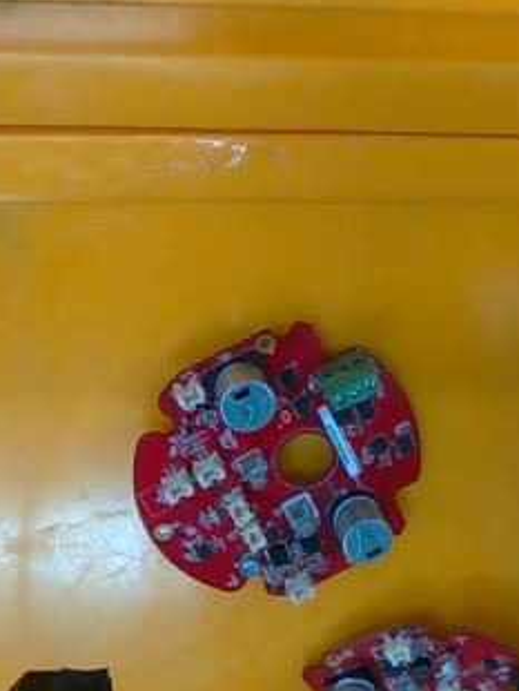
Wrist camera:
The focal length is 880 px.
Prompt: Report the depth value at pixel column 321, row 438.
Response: 283 millimetres.

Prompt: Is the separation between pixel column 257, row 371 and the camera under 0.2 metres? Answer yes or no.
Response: No.

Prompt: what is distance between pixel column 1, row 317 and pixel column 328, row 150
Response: 128 millimetres.

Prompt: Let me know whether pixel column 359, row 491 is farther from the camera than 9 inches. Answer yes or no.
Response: Yes.

